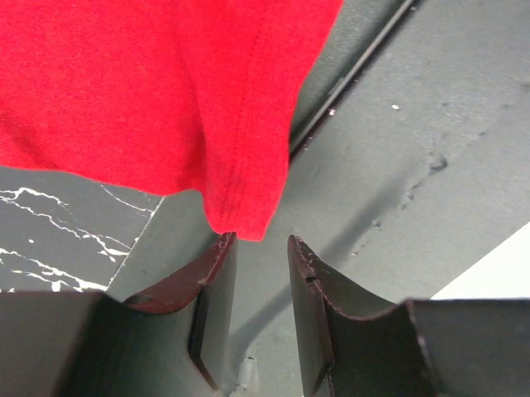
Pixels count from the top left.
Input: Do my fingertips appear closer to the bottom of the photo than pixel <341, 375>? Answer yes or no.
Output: No
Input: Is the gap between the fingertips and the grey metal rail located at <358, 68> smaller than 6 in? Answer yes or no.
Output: Yes
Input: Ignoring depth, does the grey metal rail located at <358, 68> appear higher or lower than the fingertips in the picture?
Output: Higher
